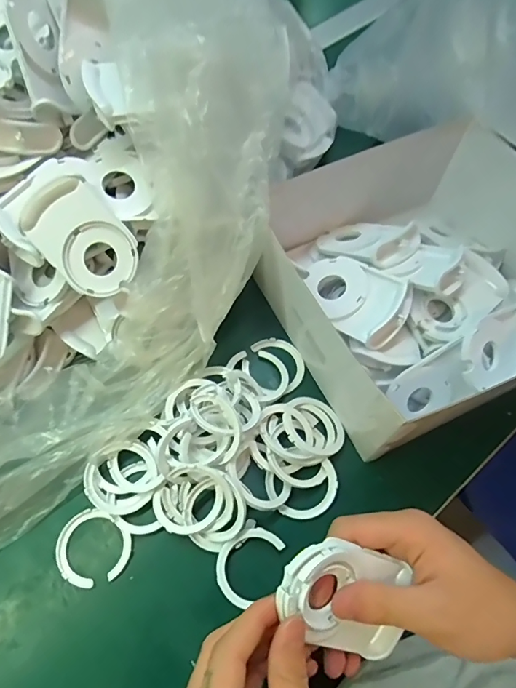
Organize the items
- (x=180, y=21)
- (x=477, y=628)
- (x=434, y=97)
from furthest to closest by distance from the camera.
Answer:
(x=434, y=97) > (x=180, y=21) > (x=477, y=628)

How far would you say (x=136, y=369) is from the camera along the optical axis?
34.6 cm

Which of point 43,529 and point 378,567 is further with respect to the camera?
point 43,529

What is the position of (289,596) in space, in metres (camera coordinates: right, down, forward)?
(0.016, 0.128, 0.219)

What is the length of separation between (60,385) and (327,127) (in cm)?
36.7

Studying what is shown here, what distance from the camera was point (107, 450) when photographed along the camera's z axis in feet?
1.05

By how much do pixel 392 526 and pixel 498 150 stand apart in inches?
11.77

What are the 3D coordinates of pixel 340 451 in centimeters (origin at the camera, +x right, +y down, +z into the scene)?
(6.1, 8.1, 33.2)

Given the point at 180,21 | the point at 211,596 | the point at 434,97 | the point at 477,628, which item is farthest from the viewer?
the point at 434,97

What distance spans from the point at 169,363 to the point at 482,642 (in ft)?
0.82

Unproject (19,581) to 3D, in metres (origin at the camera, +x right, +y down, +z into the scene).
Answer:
(-0.164, 0.164, 0.290)

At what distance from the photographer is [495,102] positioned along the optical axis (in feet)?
1.12

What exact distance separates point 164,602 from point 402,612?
15.4 centimetres

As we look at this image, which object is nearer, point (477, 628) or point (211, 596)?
point (477, 628)

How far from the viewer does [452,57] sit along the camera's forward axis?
364 mm

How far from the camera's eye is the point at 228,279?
31.4 cm

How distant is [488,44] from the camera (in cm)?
33.1

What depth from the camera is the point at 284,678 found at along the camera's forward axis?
7.78 inches

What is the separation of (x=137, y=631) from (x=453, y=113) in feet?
1.48

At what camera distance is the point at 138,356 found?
0.34 m

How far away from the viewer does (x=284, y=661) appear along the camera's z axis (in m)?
0.20

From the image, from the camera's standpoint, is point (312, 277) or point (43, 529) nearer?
point (43, 529)

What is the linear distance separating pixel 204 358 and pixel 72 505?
0.14 metres
